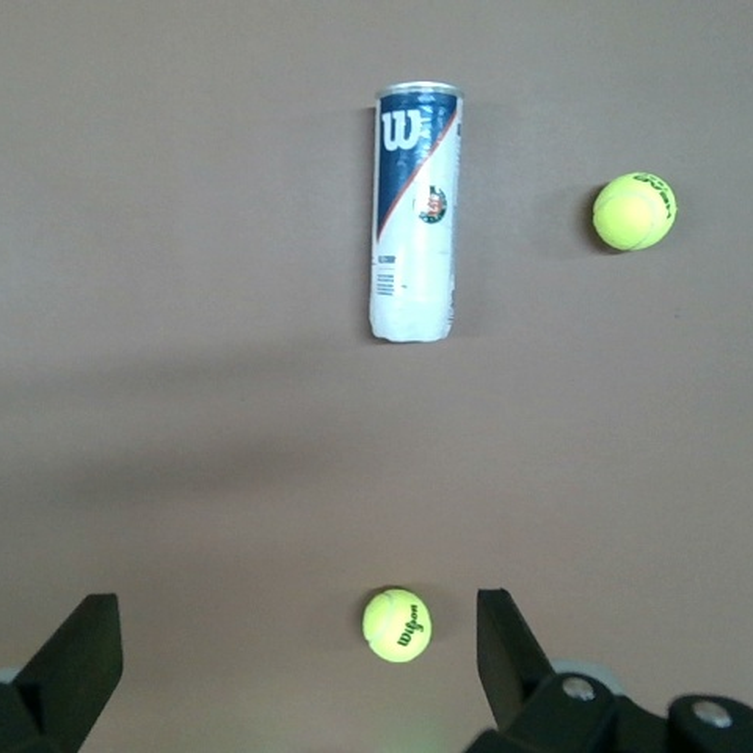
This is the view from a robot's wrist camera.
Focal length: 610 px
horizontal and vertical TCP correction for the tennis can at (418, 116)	Right 78 mm, up 232 mm.
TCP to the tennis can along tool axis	352 mm.
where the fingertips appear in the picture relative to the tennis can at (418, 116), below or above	Below.
